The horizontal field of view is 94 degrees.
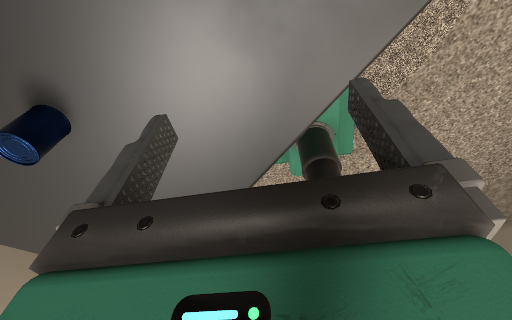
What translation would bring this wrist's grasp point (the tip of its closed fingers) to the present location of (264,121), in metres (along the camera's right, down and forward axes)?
(0.014, -0.034, 0.250)

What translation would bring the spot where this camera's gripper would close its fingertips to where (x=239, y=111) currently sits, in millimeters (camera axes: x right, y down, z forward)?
(-27, -48, 238)

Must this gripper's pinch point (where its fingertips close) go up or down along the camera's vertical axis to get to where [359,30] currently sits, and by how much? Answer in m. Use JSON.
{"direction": "up", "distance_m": 0.137}

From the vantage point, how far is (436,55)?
1.143 metres

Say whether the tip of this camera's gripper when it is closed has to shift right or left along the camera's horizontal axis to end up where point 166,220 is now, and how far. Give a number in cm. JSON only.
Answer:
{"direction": "left", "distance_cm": 2.5}

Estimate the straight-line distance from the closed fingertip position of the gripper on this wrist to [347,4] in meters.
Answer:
0.240

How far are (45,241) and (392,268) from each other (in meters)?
0.885

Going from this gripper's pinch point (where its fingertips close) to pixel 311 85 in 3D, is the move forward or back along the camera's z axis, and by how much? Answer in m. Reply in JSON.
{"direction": "forward", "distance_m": 0.208}

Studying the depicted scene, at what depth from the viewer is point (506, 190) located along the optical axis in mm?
1738

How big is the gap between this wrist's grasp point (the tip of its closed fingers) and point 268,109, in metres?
0.241

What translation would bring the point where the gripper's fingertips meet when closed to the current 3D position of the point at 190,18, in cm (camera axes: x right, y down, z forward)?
(-8.3, -14.9, 15.4)

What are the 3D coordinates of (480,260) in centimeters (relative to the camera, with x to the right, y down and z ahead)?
(4.0, 1.8, 4.3)

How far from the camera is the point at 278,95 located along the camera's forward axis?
369 millimetres

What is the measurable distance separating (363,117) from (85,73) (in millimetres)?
396

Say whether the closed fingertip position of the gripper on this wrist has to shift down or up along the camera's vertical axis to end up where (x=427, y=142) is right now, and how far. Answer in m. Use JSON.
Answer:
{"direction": "down", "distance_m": 0.024}

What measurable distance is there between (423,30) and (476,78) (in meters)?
0.423

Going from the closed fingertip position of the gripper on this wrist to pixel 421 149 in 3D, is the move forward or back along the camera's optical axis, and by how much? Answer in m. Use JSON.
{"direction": "back", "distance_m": 0.067}

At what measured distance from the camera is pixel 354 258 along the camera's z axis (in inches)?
1.87

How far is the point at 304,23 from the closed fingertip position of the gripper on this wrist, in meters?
0.220

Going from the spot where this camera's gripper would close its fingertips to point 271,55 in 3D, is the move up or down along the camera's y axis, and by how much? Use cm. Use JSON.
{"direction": "up", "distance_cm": 11.4}
